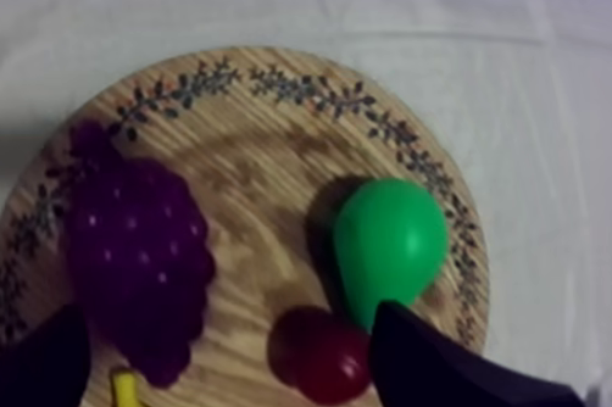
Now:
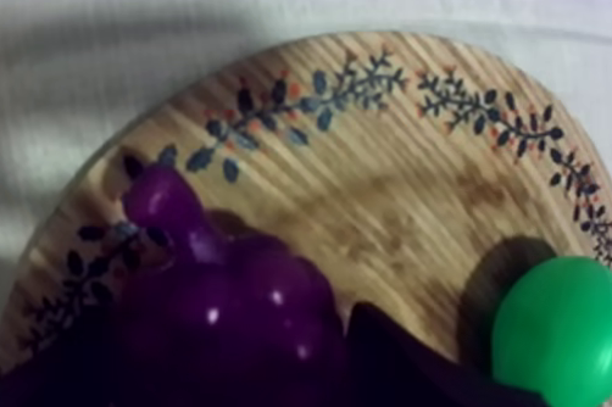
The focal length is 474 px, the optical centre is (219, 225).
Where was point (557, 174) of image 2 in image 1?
[374, 129]
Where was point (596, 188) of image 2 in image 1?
[416, 137]
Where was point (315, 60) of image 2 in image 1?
[180, 68]
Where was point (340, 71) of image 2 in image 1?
[196, 73]
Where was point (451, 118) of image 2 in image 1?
[276, 96]
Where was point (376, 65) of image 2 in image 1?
[219, 67]
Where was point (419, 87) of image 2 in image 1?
[251, 78]
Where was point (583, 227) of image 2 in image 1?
[408, 167]
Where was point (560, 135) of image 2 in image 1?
[372, 101]
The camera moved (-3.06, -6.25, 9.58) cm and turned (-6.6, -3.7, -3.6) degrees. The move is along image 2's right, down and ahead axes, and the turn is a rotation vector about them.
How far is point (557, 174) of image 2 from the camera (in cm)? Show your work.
In image 1: (374, 129)
Lens distortion: too large to triangulate
Depth ≈ 16.9 cm
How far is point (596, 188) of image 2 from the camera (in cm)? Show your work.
In image 1: (416, 137)
Lens distortion: too large to triangulate
Depth ≈ 17.2 cm
